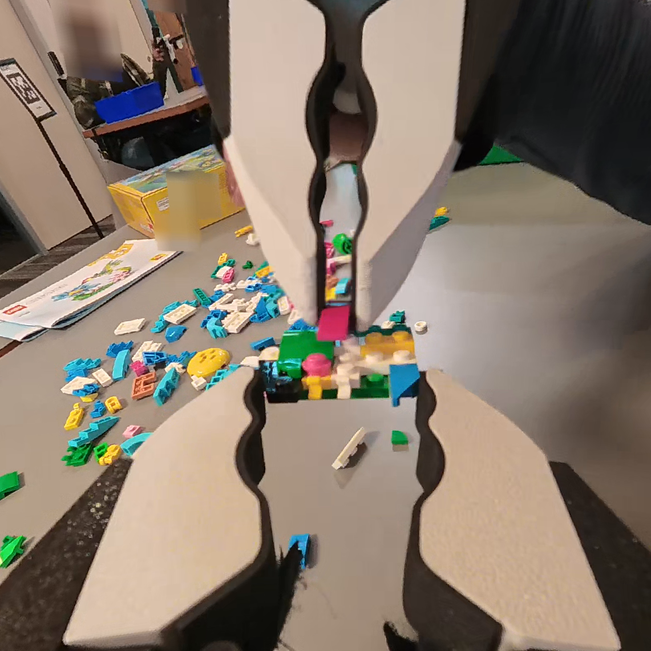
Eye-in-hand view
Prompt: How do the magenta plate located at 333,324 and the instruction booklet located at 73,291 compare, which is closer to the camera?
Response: The magenta plate.

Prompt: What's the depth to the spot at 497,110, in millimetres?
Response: Somewhere near 232 millimetres.

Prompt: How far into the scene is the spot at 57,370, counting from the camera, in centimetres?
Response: That's 39.2 centimetres.

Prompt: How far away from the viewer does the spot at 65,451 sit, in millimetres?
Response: I'd estimate 287 millimetres.

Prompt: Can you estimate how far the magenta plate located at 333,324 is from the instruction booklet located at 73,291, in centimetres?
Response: About 49.9 centimetres apart.

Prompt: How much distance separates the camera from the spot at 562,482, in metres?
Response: The spot at 562,482 sits about 0.082 metres away.

